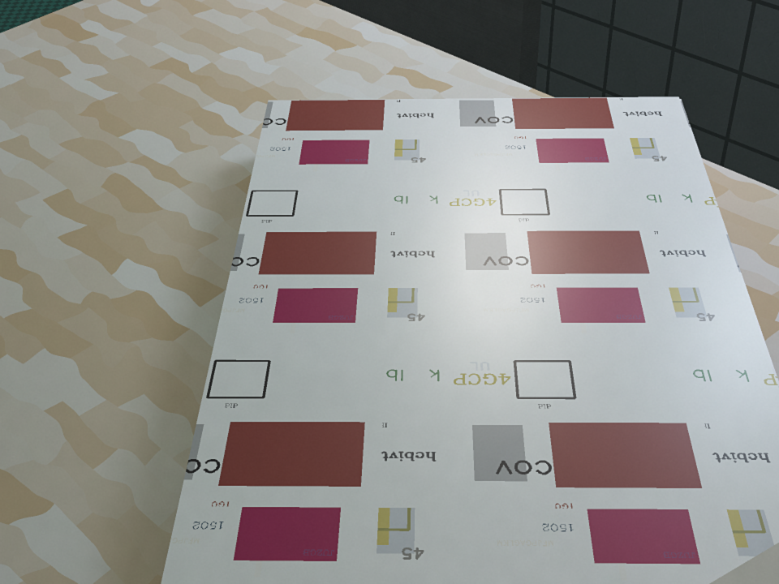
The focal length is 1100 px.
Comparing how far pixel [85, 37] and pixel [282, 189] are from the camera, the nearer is pixel [282, 189].
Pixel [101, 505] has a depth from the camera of 300 mm.
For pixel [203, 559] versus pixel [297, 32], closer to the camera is pixel [203, 559].
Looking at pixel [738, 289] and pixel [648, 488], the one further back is pixel [738, 289].
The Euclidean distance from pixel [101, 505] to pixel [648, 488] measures 146 mm.
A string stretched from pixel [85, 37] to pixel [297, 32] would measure 99 mm.
